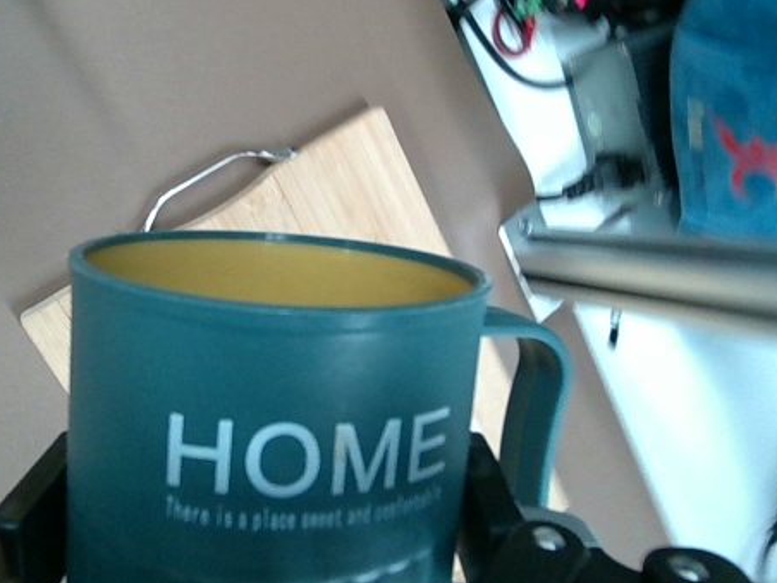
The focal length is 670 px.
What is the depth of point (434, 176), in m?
0.445
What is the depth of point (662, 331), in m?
0.564
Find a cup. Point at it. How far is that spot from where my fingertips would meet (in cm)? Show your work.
Where the fingertips would meet: at (271, 477), depth ≈ 16.4 cm
Cup: at (267, 441), depth ≈ 9.4 cm
Forward = object depth - fingertip depth = 9.4 - 16.4 = -7.0 cm
Right of the fingertips ≈ 0.4 cm
Down from the fingertips ≈ -3.2 cm
Total distance = √(forward² + right² + down²) = √((-7.0)² + 0.4² + (-3.2)²) = 7.7 cm
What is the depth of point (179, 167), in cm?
37.7
